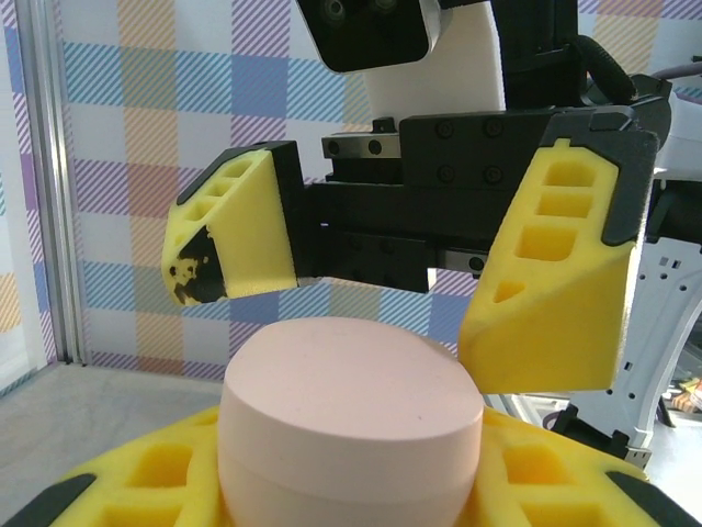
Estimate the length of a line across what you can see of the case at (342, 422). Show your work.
Actual size ≈ 3.9 cm
Edges: (218, 422), (482, 422)
Size in pixels = 482 − 218 = 264 px
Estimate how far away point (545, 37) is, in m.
0.187
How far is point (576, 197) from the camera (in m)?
0.093
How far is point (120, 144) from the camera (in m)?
0.699
